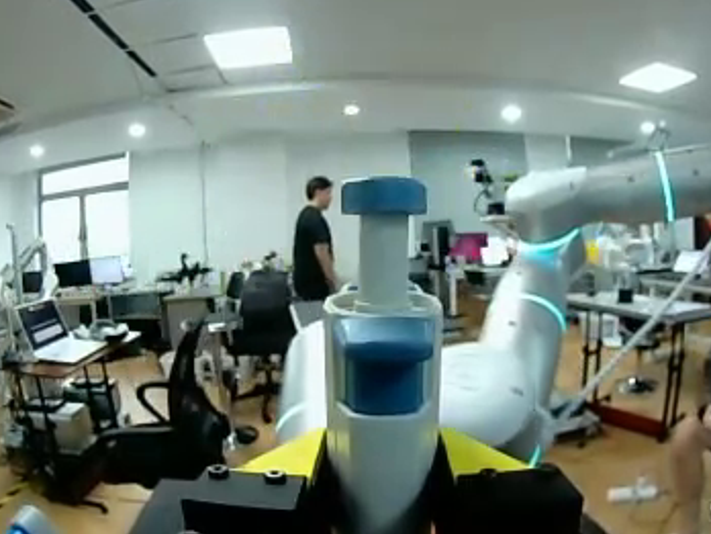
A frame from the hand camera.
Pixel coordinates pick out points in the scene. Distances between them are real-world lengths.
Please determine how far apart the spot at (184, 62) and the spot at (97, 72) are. Around 2.4 feet.
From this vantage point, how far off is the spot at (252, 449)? Around 7.8 feet.
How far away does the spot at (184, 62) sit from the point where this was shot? About 9.7 feet from the camera.
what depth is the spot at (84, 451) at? Roughly 6.6 feet from the viewpoint.
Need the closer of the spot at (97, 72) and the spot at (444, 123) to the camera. I'd say the spot at (97, 72).
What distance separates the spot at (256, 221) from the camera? It's roughly 17.1 feet from the lens.
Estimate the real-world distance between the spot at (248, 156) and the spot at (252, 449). Around 12.4 feet.
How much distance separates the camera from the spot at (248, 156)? About 17.0 feet from the camera.
